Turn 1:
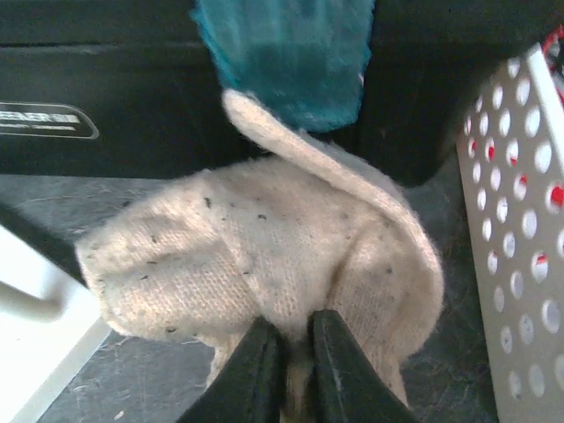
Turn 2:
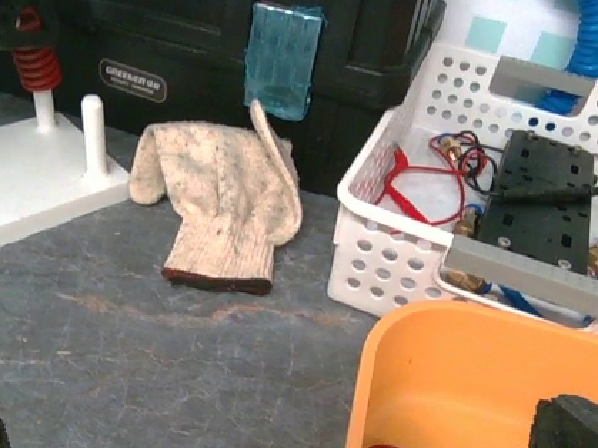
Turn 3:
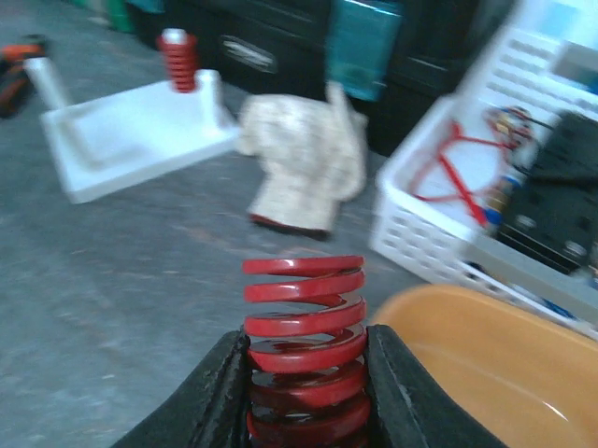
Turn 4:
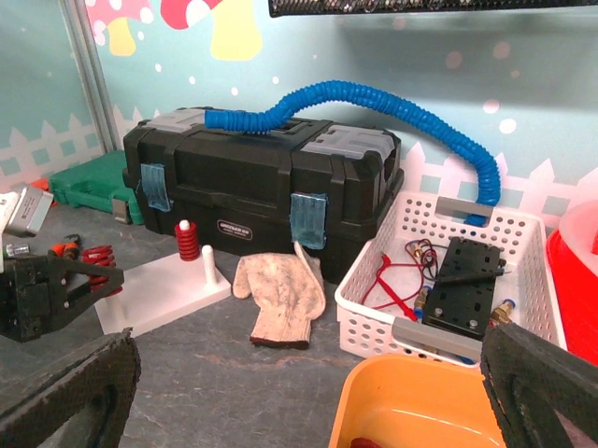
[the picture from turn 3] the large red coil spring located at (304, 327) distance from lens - 82 millimetres
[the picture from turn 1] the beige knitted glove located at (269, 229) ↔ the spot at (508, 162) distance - 95 millimetres
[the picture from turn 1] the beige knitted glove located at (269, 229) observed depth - 106 millimetres
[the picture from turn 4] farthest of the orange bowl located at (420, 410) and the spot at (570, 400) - the orange bowl located at (420, 410)
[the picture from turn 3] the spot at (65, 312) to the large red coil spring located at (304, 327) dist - 237 millimetres
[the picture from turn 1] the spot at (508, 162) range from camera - 131 millimetres
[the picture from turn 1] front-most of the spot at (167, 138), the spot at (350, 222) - the spot at (350, 222)
